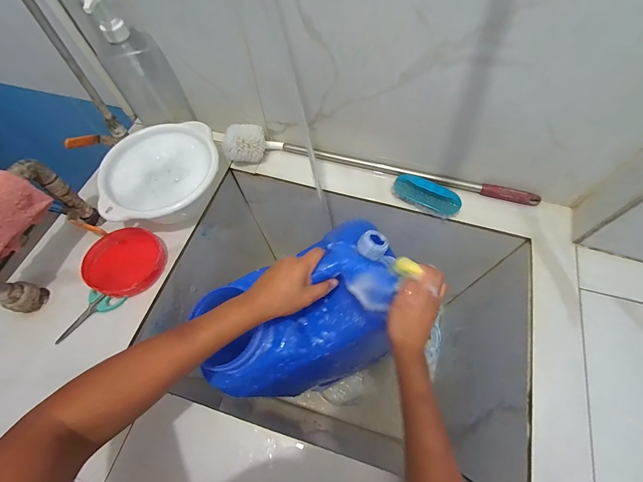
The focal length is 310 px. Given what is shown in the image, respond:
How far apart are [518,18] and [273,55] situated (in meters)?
0.335

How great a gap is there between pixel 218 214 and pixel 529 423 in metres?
0.619

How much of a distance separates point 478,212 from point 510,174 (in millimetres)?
80

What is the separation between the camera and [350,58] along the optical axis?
461 millimetres

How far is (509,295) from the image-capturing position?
0.572 m

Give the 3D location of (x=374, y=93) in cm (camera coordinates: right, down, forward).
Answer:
(8.2, -23.2, 49.3)

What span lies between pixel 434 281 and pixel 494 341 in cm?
28.9

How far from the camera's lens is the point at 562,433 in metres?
0.417

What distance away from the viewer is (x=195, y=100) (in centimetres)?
61.1

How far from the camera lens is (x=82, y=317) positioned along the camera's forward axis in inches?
19.94

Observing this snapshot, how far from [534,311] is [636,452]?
12.60 inches

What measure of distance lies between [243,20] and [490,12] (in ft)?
1.096

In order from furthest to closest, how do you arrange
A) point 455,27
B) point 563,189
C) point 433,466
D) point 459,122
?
point 563,189 > point 459,122 > point 455,27 > point 433,466

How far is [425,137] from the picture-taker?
0.536 metres

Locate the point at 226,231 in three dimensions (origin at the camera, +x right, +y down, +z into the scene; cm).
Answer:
(-20.6, -2.1, 68.7)

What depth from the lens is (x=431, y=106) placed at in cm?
48.9

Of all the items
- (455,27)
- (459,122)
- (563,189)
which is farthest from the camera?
(563,189)

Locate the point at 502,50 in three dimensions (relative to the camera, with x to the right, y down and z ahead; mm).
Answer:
(227, -238, 394)

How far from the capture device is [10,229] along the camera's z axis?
1.447 ft

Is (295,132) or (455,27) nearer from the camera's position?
(455,27)

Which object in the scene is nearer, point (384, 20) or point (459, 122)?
point (384, 20)

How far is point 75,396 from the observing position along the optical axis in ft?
0.965

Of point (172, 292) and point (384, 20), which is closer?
point (384, 20)
